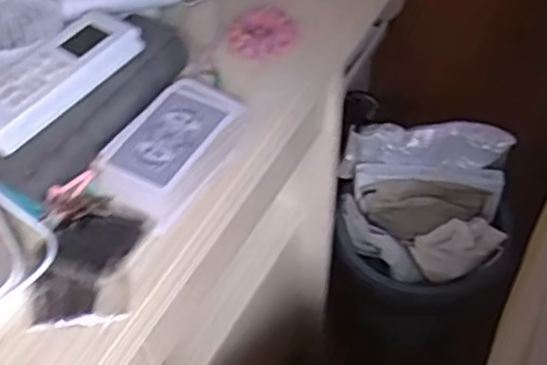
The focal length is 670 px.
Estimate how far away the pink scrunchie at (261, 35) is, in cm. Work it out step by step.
Edges: (226, 32), (298, 32)
Real span ≈ 5.6 cm
Span in the image = 298 − 226 = 72 px
Distance from the camera = focal length × real span ÷ span in the image = 670 × 5.6 ÷ 72 = 52.1 cm
